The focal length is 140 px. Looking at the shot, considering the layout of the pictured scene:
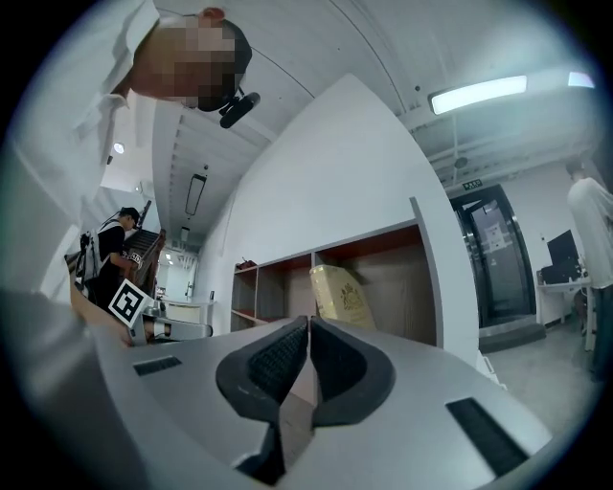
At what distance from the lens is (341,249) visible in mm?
356

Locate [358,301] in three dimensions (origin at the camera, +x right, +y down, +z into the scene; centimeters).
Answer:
(12.6, 14.2, 33.9)

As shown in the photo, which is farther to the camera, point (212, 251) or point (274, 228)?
point (212, 251)

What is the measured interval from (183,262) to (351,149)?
20.307 ft

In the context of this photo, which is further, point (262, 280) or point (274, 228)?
point (274, 228)

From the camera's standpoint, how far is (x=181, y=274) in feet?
14.005

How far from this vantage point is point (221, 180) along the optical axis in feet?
6.838

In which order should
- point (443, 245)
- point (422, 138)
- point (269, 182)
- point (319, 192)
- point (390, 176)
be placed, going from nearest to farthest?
point (443, 245), point (390, 176), point (319, 192), point (269, 182), point (422, 138)

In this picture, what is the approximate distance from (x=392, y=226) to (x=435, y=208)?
181 millimetres

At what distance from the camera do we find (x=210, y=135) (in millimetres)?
1342

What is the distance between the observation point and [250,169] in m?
1.793

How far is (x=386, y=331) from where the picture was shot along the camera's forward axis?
1.031ft

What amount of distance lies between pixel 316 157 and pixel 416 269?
2.376 feet

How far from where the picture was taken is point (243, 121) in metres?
1.105

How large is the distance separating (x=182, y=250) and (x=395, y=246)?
6196 mm

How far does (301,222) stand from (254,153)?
1703 mm

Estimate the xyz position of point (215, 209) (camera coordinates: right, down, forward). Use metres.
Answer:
(-2.023, -0.791, 2.774)

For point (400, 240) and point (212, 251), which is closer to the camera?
point (400, 240)

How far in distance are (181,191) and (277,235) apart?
2827 millimetres

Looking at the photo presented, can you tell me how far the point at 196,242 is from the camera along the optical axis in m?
4.195

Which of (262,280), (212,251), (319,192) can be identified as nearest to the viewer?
(262,280)

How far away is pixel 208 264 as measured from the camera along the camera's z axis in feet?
7.735

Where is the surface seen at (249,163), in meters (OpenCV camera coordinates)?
(-0.858, -1.201, 1.858)
